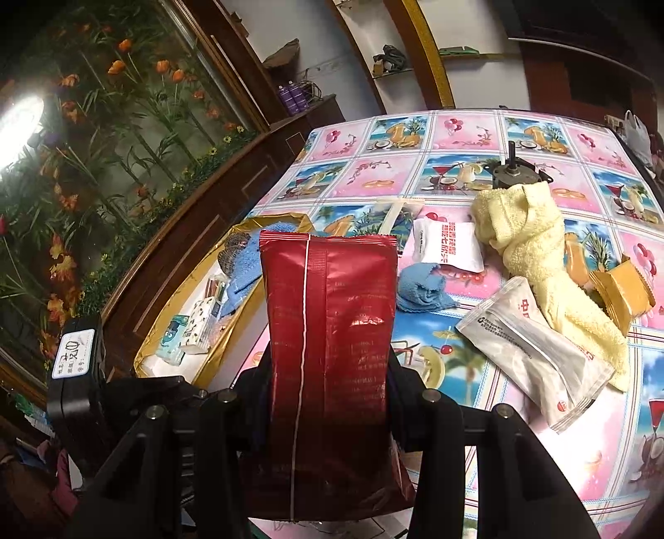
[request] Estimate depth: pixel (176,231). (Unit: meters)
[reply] About 0.955 meters
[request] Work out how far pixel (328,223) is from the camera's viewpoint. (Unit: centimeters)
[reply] About 35.9 centimeters
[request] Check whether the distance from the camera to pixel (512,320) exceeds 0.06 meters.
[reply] Yes
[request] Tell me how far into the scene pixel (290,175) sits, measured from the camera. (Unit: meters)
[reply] About 0.545 meters
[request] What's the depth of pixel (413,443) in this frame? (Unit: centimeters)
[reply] About 6.4 centimeters
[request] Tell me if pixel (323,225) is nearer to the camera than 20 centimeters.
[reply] No
